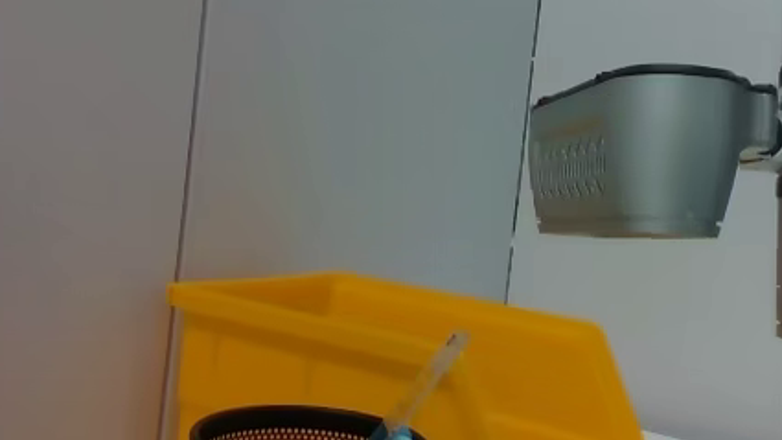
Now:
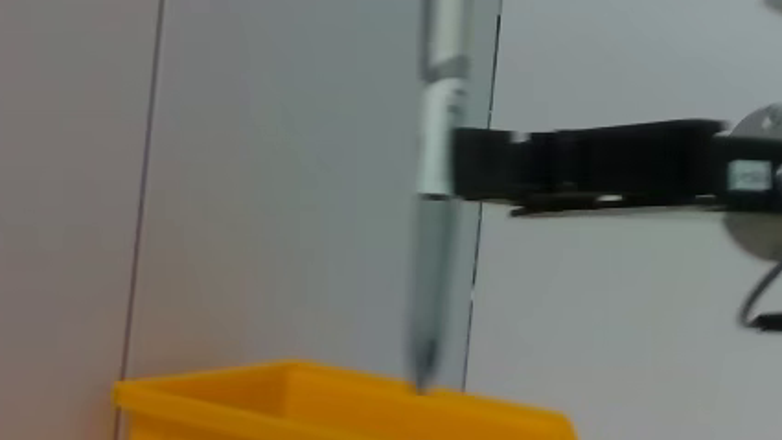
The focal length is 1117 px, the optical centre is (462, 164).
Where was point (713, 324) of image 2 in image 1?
[751, 251]
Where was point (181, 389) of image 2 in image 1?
[231, 292]
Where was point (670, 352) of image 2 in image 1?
[708, 278]
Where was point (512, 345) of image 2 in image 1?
[553, 269]
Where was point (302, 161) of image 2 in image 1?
[348, 81]
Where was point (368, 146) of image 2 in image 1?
[413, 70]
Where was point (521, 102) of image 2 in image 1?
[566, 31]
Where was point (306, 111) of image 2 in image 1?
[352, 33]
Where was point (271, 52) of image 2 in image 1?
out of view
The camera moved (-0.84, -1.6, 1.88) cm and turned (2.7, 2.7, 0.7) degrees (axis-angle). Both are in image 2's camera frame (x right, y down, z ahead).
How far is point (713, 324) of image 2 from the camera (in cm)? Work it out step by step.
Same point in image 1: (751, 251)
Lens distortion: small
Without the rotation = (751, 251) rotated by (-2.7, -2.7, -0.7) degrees = (698, 300)
Disparity in y = 300 - 324 = -24 px
Pixels from centre = 300 - 164 = 136 px
Depth = (focal length * move down - pixels from centre * move ahead) / disparity = (1117 * (-1.6) - 136 * 1.88) / (-24) = (-1787.2 - 255.68) / (-24) = -2042.88 / (-24) = 85.1 cm
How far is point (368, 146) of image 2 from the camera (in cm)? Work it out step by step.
Same point in image 1: (413, 70)
Lens distortion: small
Without the rotation = (413, 70) rotated by (-2.7, -2.7, -0.7) degrees = (359, 124)
Disparity in y = 124 - 146 = -22 px
Pixels from centre = 124 - 164 = -40 px
Depth = (focal length * move down - pixels from centre * move ahead) / disparity = (1117 * (-1.6) - (-40) * 1.88) / (-22) = (-1787.2 - (-75.2)) / (-22) = -1712 / (-22) = 77.8 cm
